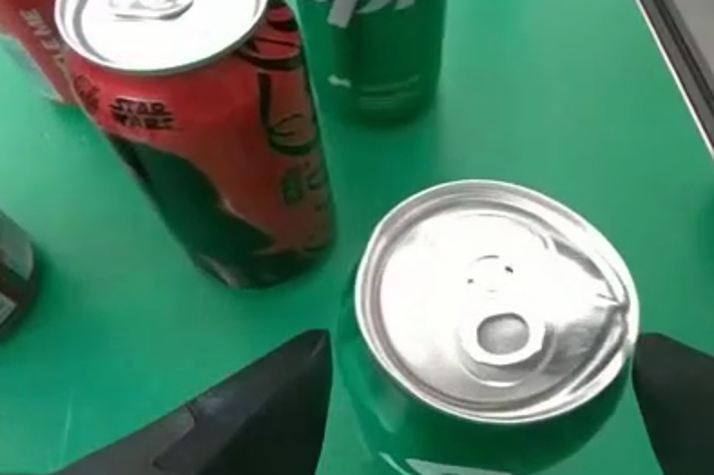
What horizontal-and-vertical displacement aligns the gripper with the green Sprite can @ x=493, y=330?
right: 0.2cm, up: 0.4cm
